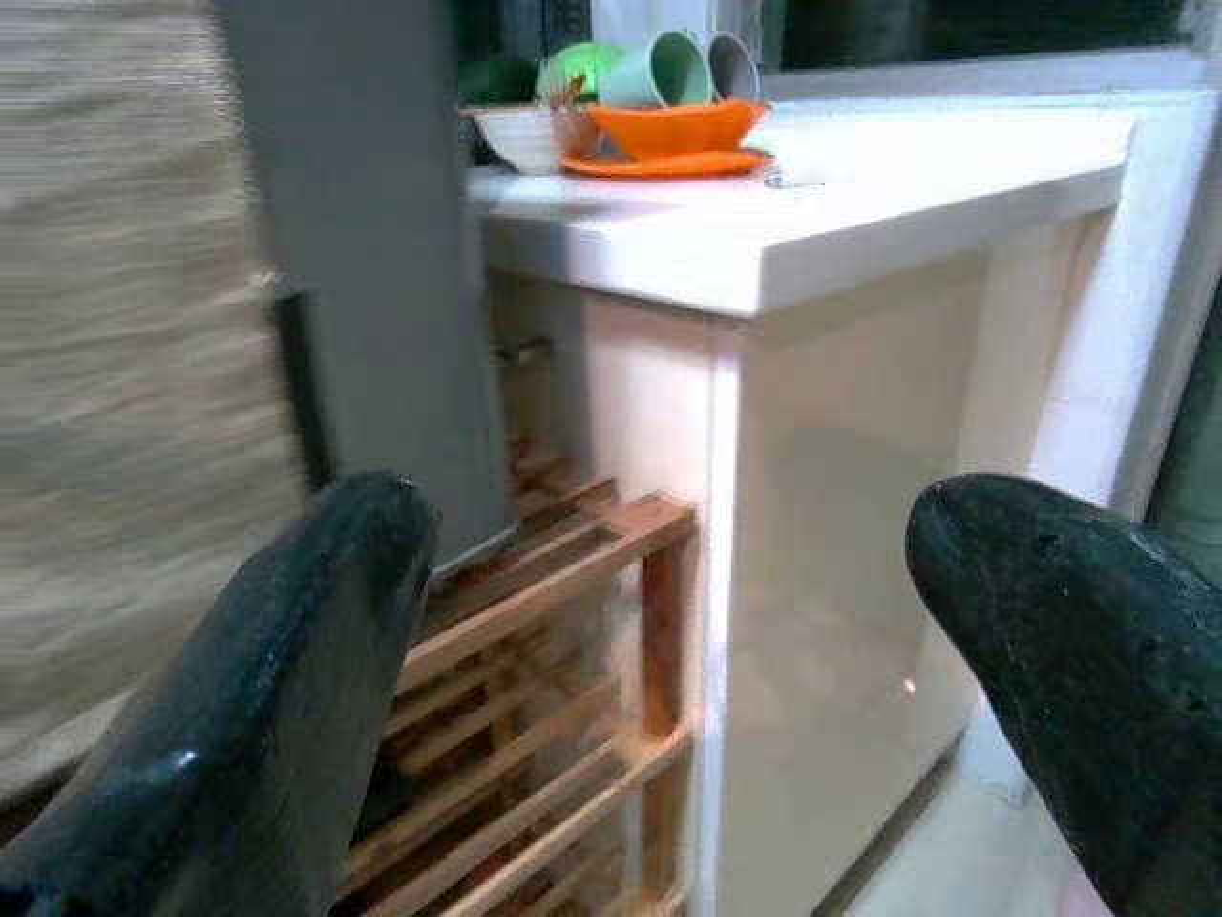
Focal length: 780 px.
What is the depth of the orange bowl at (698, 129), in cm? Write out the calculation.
True size ≈ 14.7 cm
Opposite edges: (605, 133), (752, 127)
Apparent size = √((752 − 605)² + (133 − 127)²) = 147 px
Depth = focal length × true size ÷ apparent size = 780 × 14.7 ÷ 147 = 78.0 cm
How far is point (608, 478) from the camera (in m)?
0.495
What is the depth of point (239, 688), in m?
0.059
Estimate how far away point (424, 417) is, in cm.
35.0
